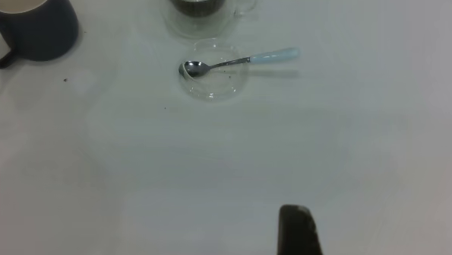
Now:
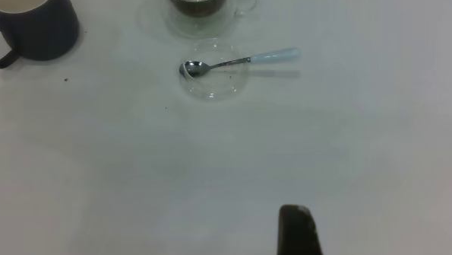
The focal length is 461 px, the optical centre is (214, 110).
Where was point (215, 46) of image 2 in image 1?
[214, 46]
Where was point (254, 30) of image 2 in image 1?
[254, 29]
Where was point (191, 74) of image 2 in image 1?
[191, 74]
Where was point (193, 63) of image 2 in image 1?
[192, 63]
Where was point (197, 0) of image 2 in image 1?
[196, 0]
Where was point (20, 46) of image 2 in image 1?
[20, 47]
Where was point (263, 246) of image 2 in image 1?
[263, 246]
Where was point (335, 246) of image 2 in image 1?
[334, 246]
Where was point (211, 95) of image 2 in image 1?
[211, 95]
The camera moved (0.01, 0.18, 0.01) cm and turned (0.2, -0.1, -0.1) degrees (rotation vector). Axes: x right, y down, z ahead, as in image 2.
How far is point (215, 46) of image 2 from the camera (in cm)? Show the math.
Match in image 1: (214, 46)
Lens distortion: small
Corrected for the turn = (214, 46) rotated by (-0.2, 0.1, 0.1) degrees = (215, 48)
Shift in y = 48 - 46 = 2 px, too small to triangulate
Estimated depth: about 59.7 cm
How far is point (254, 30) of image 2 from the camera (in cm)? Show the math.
Match in image 1: (254, 29)
Lens distortion: small
Corrected for the turn = (254, 29) rotated by (-0.2, 0.1, 0.1) degrees = (255, 31)
Shift in x = 255 - 254 = 1 px, too small to triangulate
Estimated depth: about 60.9 cm
